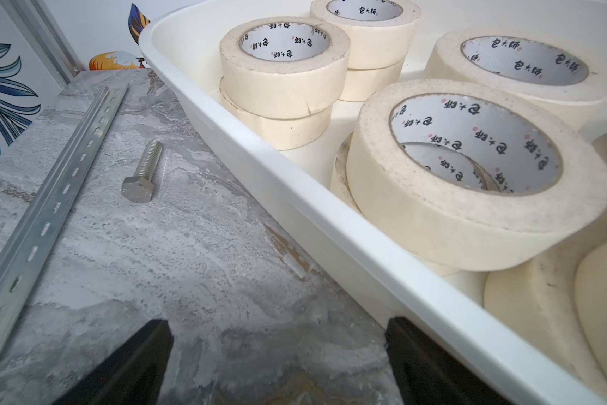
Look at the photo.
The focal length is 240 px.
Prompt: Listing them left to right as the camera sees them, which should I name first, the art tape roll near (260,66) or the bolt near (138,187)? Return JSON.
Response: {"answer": "the bolt"}

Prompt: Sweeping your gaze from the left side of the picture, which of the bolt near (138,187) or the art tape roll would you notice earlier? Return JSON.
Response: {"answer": "the bolt"}

